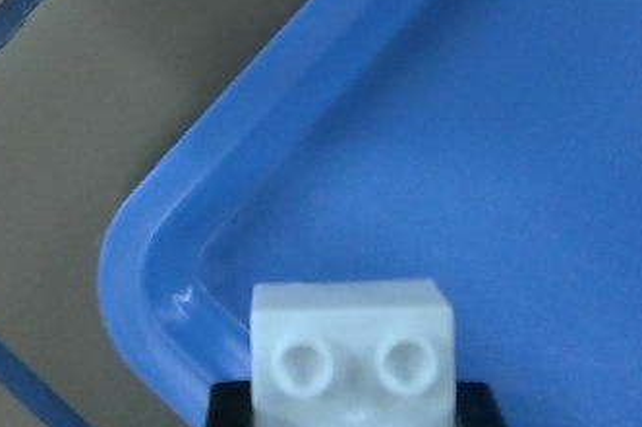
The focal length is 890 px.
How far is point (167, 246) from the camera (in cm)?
25.4
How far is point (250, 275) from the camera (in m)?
0.27
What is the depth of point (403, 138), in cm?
26.6
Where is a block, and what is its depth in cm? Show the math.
Pixel: (354, 364)
Edges: (254, 397), (453, 392)
Span in pixels = √((453 − 254)² + (397 − 392)²) = 199 px
Actual span ≈ 3.2 cm
Depth = focal length × actual span / span in pixels = 890 × 3.2 / 199 = 14.3 cm
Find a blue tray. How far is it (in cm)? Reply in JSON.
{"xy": [590, 93], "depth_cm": 26.2}
